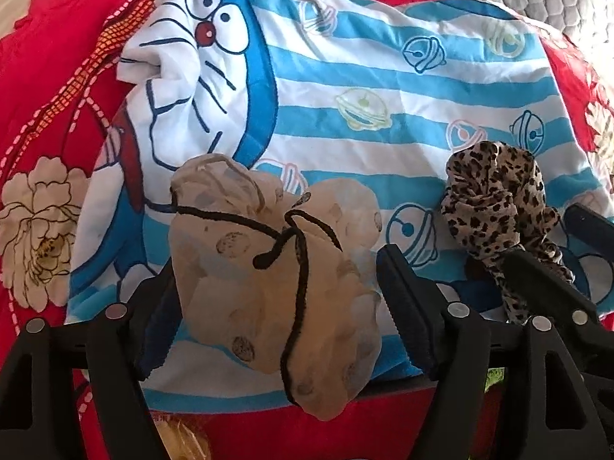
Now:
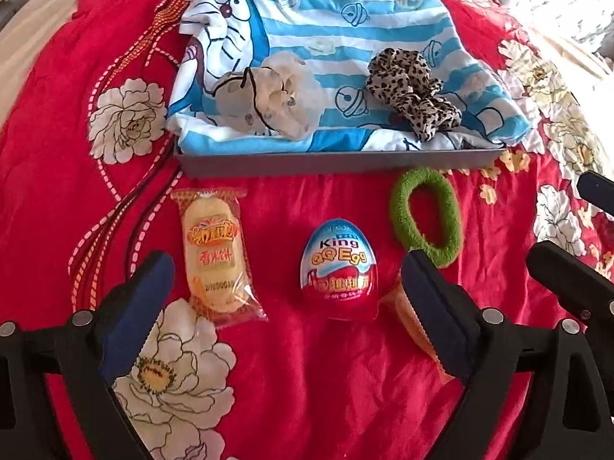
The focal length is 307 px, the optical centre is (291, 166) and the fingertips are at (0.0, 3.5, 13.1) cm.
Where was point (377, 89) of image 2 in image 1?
[462, 228]
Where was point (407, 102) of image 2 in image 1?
[505, 257]
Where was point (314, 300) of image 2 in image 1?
out of view
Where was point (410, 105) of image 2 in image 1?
[507, 259]
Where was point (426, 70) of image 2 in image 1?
[542, 197]
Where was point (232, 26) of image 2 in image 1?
[214, 64]
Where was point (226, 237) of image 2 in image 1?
out of view
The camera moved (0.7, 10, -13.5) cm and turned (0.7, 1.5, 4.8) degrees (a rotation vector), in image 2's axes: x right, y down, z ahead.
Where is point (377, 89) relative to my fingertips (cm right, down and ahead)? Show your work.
Same point in image 1: (462, 228)
Lens distortion: noticeable, but triangulation still works here
Without the rotation = (462, 228) rotated by (-0.7, -1.5, -4.8) degrees = (457, 217)
Shift in y = 217 − 89 = 128 px
Pixels from centre = 217 − 166 = 51 px
Depth = (focal length × move down − pixels from centre × move ahead) ÷ shift = (307 × 10 − 51 × (-13.5)) ÷ 128 = (3070 − (-688.5)) ÷ 128 = 3758.5 ÷ 128 = 29.4 cm
Right of the camera ≈ 8.6 cm
Down from the camera ≈ -7.8 cm
Offset = (right, down, depth) − fingertips = (8.6, -7.8, 29.4) − (0.0, 3.5, 13.1) = (8.6, -11.3, 16.3) cm
If I closed now, would that point be between the fingertips? no
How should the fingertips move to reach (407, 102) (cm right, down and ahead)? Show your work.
Same point in image 1: (505, 257)
Lens distortion: too large to triangulate
Depth by eye ≈ 26.4 cm
Right of the camera ≈ 10.6 cm
Down from the camera ≈ -6.0 cm
Offset = (right, down, depth) − fingertips = (10.6, -6.0, 26.4) − (0.0, 3.5, 13.1) = (10.6, -9.5, 13.3) cm
If I closed now, would that point be between the fingertips? no
